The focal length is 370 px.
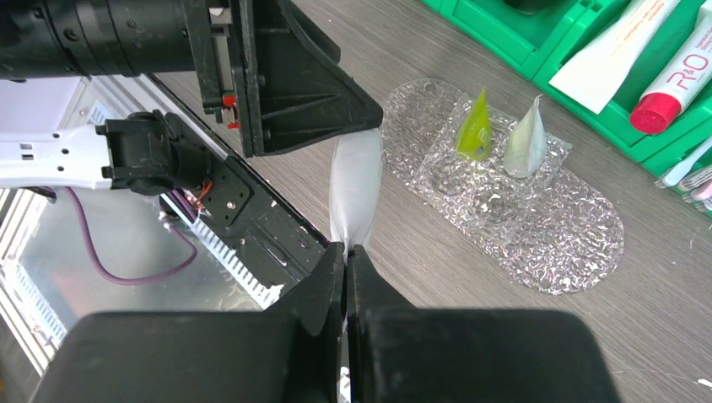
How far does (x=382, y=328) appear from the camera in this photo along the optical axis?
35 mm

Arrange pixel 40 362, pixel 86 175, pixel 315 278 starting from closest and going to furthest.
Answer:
1. pixel 315 278
2. pixel 86 175
3. pixel 40 362

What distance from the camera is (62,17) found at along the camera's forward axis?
0.525 feet

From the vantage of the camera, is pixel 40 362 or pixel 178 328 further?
pixel 40 362

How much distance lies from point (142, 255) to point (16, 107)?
0.32m

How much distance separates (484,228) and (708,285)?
19.5 centimetres

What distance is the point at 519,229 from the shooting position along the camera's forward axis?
38.2cm

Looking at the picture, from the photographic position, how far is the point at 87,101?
2.046 feet

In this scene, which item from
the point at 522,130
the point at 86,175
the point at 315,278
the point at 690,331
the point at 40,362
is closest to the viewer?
the point at 315,278

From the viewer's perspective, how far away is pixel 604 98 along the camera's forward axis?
1.025 ft

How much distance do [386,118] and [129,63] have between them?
0.969 feet

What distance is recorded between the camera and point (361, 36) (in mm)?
447

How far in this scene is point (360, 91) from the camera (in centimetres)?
20.0

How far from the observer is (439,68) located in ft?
1.36

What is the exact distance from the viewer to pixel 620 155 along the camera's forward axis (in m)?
0.35

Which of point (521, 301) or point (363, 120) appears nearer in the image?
point (363, 120)

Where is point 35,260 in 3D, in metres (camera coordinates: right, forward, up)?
(-0.612, 0.682, -0.114)

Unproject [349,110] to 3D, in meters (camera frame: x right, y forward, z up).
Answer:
(-0.004, 0.207, 0.051)

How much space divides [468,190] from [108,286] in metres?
0.60

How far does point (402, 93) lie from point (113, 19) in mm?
313

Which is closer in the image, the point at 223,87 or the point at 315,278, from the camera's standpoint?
the point at 315,278

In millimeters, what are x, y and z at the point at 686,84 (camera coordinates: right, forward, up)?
(255, 283, 90)

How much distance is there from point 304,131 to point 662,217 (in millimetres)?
346
